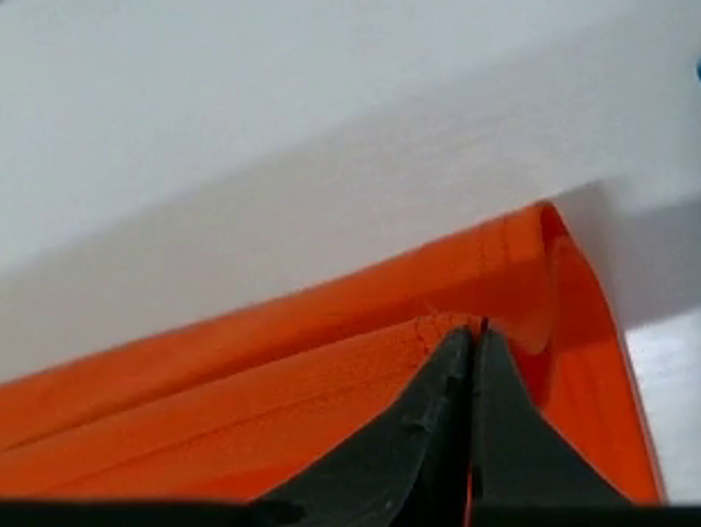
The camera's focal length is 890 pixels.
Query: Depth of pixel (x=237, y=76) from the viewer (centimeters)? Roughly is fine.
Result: 29 cm
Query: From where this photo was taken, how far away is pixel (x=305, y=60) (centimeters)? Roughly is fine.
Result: 28 cm
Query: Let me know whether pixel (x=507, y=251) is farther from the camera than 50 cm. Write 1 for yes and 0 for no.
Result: 0
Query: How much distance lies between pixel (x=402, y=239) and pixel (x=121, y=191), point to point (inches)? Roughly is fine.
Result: 4 in
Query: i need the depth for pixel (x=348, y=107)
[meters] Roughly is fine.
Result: 0.27 m
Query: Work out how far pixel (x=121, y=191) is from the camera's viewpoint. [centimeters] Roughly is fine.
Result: 32 cm
